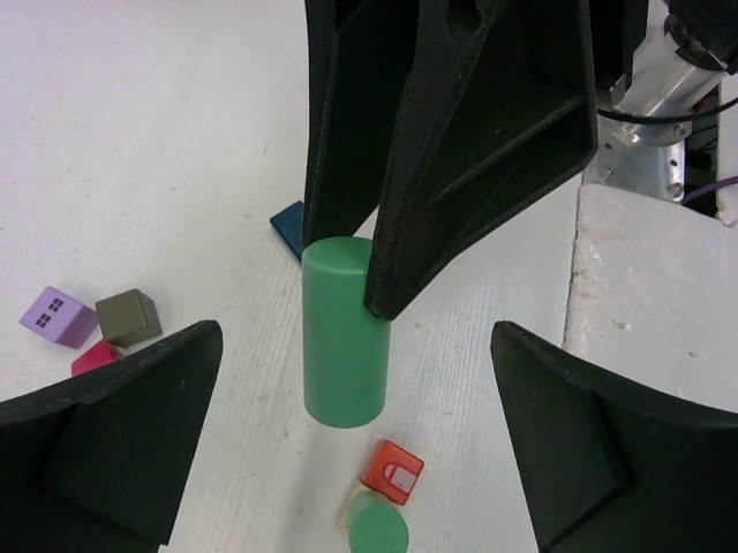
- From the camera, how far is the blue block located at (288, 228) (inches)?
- 13.5in
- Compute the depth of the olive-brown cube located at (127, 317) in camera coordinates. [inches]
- 11.8in
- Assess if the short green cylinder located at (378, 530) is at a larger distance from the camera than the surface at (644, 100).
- no
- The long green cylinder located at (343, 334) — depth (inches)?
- 5.5in
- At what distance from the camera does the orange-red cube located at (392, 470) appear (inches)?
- 11.0in
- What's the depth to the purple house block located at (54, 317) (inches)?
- 11.5in
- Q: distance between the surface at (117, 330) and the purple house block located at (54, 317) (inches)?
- 1.6in
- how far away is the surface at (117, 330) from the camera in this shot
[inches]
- 11.6in
